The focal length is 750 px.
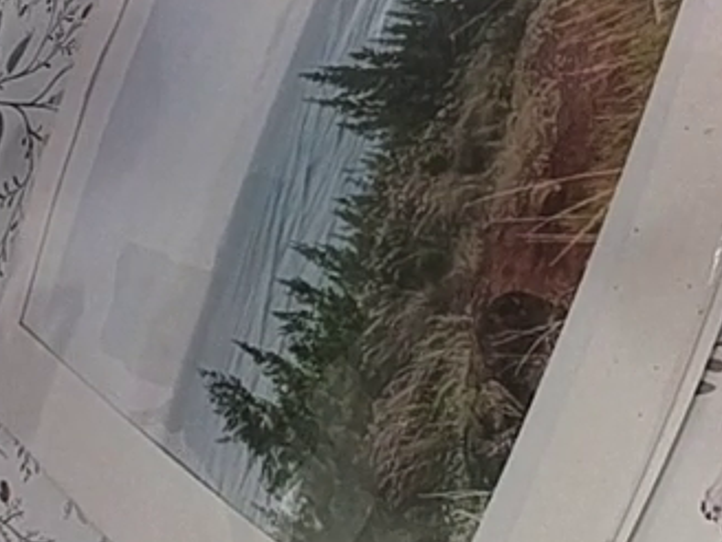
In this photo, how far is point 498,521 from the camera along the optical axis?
18.4 centimetres

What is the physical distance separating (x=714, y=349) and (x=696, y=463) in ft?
0.091

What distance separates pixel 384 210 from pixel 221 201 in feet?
0.237

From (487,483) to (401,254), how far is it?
69 mm

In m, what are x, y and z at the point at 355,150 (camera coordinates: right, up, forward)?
(-0.002, 0.037, 0.230)

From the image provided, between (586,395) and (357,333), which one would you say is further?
(357,333)

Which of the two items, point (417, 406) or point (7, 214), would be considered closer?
point (417, 406)

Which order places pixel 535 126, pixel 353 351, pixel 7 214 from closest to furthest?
pixel 535 126 < pixel 353 351 < pixel 7 214

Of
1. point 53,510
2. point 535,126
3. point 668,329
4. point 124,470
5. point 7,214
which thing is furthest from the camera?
point 7,214

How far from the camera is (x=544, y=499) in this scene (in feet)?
0.581

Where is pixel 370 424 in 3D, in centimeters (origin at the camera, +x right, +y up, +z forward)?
(0.3, -4.4, 21.3)

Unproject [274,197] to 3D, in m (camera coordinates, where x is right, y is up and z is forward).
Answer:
(-0.029, 0.024, 0.248)

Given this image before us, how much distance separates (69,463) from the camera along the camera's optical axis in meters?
0.303

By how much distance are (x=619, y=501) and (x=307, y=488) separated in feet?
0.319

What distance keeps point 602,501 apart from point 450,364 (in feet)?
0.181

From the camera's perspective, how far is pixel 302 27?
0.834 feet

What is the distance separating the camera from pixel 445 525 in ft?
0.636

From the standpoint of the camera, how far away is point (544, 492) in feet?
0.582

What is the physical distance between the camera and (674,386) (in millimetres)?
162

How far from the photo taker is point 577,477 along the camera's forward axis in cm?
17.2

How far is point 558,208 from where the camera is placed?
0.614 feet

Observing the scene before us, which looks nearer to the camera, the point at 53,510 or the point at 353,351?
the point at 353,351
